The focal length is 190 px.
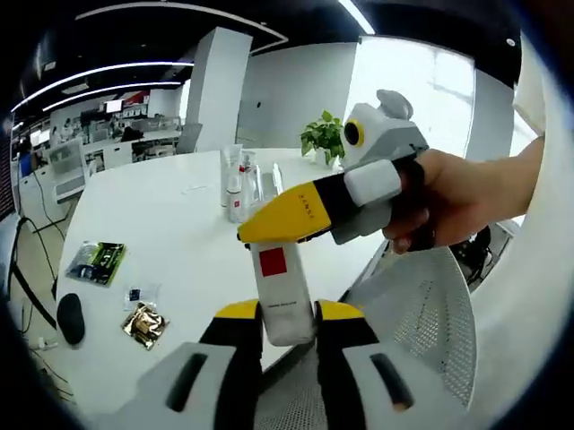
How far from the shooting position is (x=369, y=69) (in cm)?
192.1

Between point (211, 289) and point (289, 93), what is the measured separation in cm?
336.8

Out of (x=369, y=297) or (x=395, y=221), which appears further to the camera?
(x=369, y=297)

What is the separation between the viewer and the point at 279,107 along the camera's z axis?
2.976 meters

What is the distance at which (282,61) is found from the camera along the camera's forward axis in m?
2.674

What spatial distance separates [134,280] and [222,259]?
186mm

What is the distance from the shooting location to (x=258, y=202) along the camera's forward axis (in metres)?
0.121

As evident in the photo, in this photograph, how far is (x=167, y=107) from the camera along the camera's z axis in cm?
392.9

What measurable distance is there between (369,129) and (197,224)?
1.395 ft

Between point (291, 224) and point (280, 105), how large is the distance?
3.471 metres

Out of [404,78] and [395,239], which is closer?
[395,239]

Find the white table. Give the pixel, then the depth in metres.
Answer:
[161, 233], 0.367 metres

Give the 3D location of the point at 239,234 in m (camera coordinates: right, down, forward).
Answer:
(-0.030, 0.011, 0.107)

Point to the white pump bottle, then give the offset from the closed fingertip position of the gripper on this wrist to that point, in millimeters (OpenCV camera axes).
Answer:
[280,288], offset (-3, -9, -23)

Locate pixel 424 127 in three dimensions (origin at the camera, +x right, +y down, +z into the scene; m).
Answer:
(1.713, -1.121, 1.765)

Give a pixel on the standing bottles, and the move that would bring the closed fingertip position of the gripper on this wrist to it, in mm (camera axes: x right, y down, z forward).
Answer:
[237,186], offset (-121, -118, 304)

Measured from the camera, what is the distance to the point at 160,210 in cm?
44.8

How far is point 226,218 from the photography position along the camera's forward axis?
0.467 metres

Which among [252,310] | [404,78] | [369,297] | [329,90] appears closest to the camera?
[252,310]

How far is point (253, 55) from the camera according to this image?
2.989 meters
